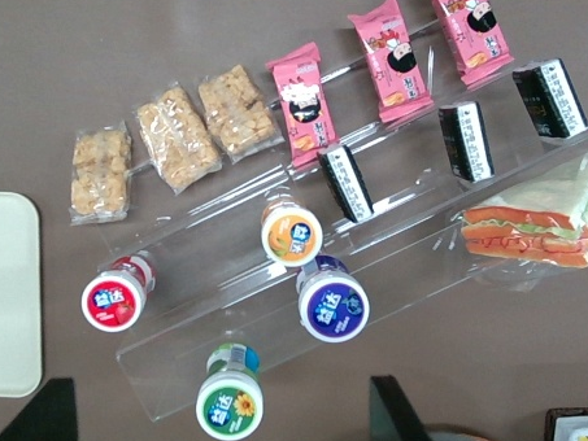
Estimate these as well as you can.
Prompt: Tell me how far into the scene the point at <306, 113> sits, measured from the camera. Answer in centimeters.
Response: Somewhere near 53.5 cm.

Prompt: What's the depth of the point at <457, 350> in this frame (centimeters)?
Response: Roughly 66.3 cm from the viewpoint.

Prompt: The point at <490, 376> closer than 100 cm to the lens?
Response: yes

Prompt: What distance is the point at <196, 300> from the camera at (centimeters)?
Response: Close to 62.6 cm.

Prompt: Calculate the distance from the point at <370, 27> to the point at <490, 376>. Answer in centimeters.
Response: 46.5 cm or so.

